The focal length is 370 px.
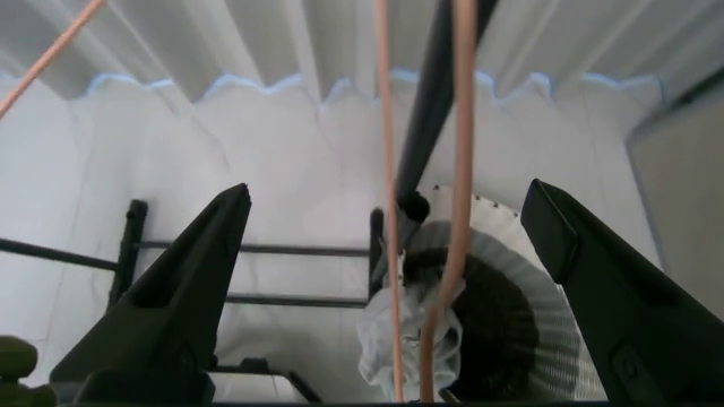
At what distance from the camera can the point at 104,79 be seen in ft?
3.950

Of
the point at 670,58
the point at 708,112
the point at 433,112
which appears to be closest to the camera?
the point at 433,112

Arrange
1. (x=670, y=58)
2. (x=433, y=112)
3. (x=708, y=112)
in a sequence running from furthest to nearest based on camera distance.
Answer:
1. (x=670, y=58)
2. (x=708, y=112)
3. (x=433, y=112)

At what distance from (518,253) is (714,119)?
2.325ft

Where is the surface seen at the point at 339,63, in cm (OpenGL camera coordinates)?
(-5.5, 42.0, -110.5)

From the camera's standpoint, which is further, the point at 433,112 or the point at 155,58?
the point at 155,58

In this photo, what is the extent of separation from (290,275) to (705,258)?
1.113 meters

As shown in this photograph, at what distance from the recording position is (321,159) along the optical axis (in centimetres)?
114.5

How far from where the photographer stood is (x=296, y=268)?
1050mm

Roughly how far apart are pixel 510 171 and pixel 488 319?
469 mm

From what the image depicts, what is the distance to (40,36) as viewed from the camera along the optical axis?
3.293 feet

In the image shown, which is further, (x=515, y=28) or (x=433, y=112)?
(x=515, y=28)

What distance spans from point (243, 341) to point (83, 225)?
60.8 cm

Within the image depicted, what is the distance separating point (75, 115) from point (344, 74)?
0.892m

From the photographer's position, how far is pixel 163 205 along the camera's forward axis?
1.103m

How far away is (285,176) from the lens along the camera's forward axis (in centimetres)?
112.9

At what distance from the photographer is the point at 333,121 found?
1.180 meters

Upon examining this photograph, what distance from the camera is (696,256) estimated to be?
958 millimetres

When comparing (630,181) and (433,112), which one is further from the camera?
(630,181)

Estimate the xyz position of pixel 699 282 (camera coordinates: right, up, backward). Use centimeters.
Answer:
(91.1, -21.4, -95.2)

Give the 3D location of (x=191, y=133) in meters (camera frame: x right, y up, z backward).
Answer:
(-0.535, 0.219, -1.167)

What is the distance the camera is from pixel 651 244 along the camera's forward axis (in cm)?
107.3

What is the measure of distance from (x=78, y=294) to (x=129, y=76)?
69.8cm
